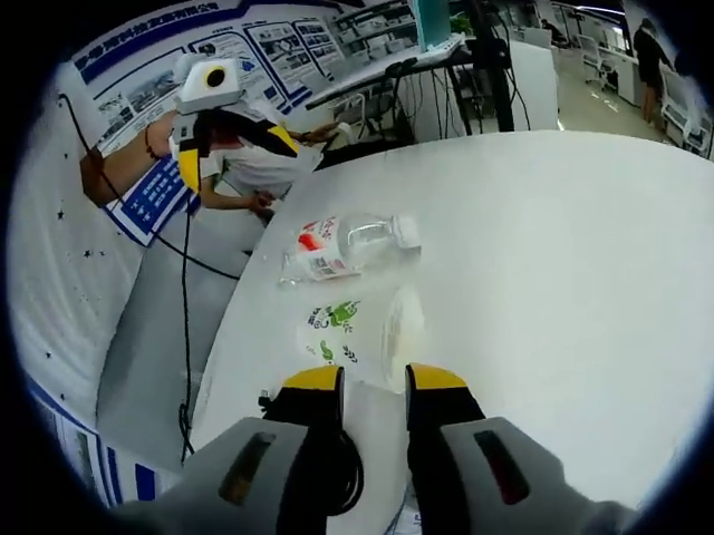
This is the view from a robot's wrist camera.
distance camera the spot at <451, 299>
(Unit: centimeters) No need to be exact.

About 19 centimeters.

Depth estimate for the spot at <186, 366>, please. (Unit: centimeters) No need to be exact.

About 25 centimeters.

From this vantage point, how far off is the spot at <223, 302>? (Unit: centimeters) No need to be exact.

About 32 centimeters.

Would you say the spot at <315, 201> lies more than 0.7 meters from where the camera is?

No.

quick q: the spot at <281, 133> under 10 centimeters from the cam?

No.

